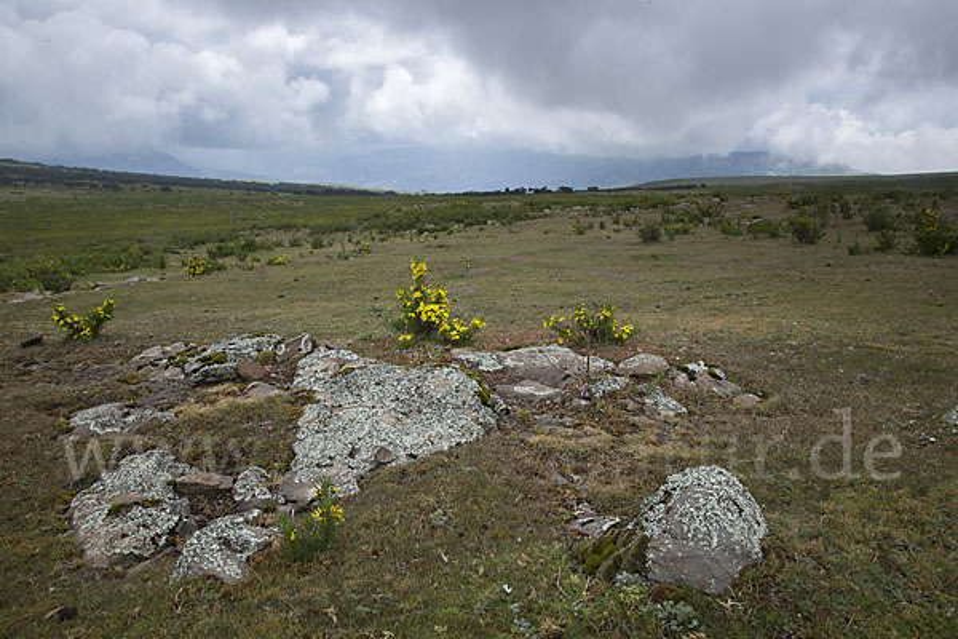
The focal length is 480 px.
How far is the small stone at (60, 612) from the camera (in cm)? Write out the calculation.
Edges: (44, 615), (76, 615)
Physical span ≈ 25.8 cm
Span in pixels = 76 - 44 = 32 px
Depth = focal length * physical span / span in pixels = 480 * 25.8 / 32 = 387.0 cm
